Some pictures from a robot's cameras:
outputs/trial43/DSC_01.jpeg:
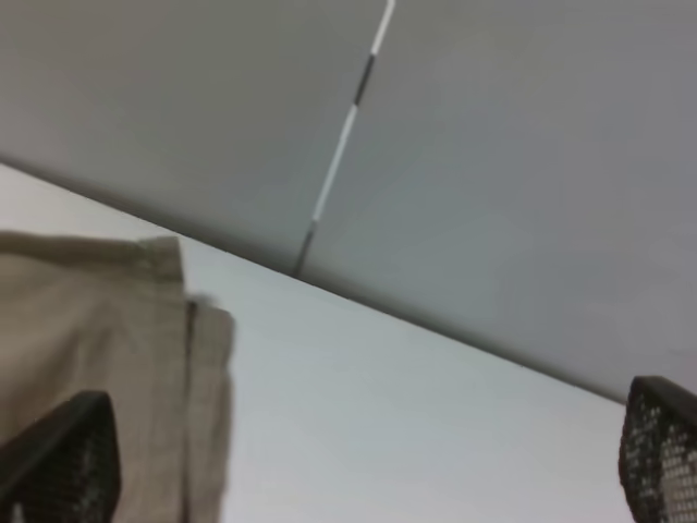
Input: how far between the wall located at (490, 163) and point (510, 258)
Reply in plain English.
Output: 0.098 m or so.
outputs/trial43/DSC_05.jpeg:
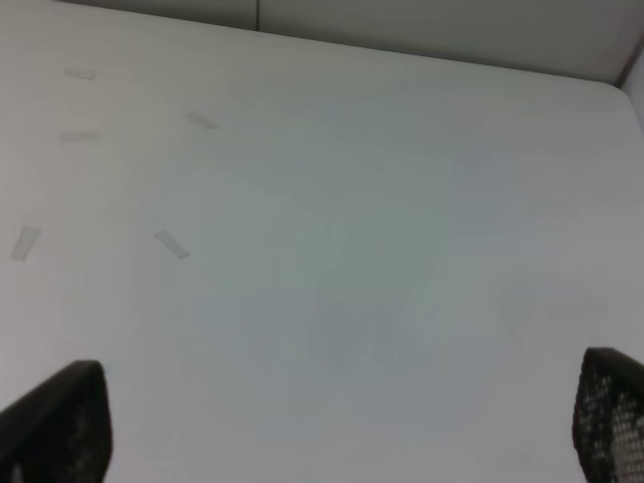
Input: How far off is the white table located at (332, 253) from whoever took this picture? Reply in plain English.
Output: Around 0.481 m.
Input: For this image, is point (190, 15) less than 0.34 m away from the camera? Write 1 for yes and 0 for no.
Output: 0
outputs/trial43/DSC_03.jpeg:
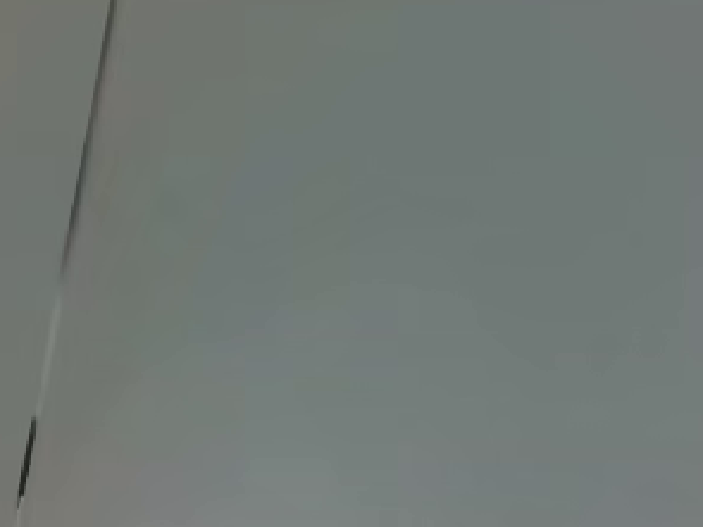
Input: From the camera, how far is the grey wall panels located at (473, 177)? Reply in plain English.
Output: 0.614 m or so.
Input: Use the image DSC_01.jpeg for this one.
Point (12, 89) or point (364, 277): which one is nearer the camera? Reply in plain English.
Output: Point (12, 89).
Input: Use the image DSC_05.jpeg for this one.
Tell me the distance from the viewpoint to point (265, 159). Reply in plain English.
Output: It's 0.538 m away.
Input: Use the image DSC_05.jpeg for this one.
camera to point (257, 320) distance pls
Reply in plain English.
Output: About 0.432 m.
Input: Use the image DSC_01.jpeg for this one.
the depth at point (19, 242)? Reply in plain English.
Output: Approximately 0.483 m.
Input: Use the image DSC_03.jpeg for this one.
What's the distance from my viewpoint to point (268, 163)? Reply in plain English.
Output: It's about 0.612 m away.
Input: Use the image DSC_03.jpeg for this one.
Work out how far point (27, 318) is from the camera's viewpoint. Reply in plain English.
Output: Maybe 0.645 m.
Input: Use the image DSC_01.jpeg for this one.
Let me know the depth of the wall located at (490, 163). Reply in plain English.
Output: About 0.441 m.
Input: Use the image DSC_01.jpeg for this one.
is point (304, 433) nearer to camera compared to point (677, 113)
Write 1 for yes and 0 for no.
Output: 0
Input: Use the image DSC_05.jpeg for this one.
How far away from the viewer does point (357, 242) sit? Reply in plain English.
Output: Roughly 0.492 m from the viewpoint.
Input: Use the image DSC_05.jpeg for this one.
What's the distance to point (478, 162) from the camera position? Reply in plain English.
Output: About 0.574 m.
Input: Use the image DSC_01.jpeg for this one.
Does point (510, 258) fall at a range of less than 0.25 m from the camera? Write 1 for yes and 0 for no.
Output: 0
